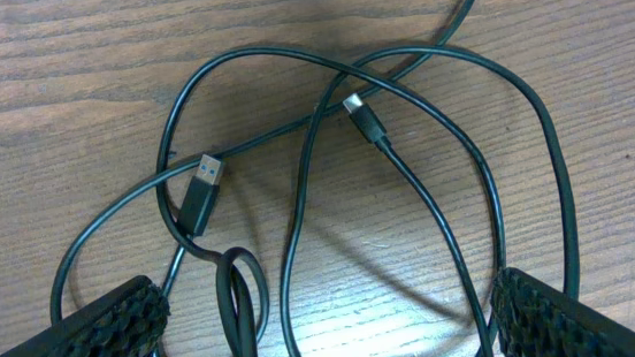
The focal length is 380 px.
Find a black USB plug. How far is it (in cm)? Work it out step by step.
Position in the image: (203, 190)
Edges: (186, 235), (215, 159)
Size in the image = √((215 − 186)² + (235 − 159)²) = 81 px
Actual size ≈ 4.0 cm
Depth = focal length × actual size ÷ size in the image = 380 × 4.0 ÷ 81 = 18.8 cm
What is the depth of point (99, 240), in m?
0.190
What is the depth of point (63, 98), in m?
0.198
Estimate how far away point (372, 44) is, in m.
0.203
